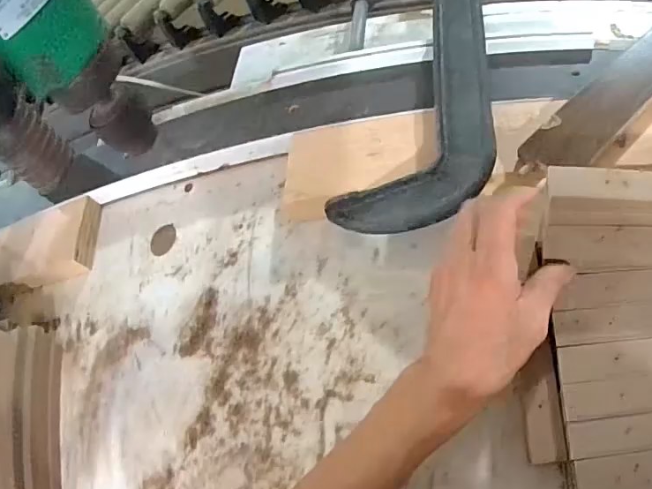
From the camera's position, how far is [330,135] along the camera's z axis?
1.694 feet

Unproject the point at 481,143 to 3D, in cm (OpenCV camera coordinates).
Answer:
(12.0, -8.3, 42.2)

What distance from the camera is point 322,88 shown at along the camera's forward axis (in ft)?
1.805

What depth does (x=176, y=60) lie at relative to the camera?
1.130 meters

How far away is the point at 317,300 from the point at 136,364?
209 millimetres

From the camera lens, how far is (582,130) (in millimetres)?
422

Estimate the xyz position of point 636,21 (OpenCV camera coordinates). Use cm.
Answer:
(34.2, -29.5, 55.2)

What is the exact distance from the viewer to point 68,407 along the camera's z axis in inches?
21.26

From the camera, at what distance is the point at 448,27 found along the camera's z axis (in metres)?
0.494

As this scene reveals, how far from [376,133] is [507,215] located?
20.7 cm

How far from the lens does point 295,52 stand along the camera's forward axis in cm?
67.1

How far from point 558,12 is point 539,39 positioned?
134 mm

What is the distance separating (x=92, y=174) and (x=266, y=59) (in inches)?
10.10

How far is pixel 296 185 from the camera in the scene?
0.522 m

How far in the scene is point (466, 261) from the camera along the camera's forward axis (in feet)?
1.052

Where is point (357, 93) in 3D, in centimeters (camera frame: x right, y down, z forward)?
(2.2, -14.9, 53.2)
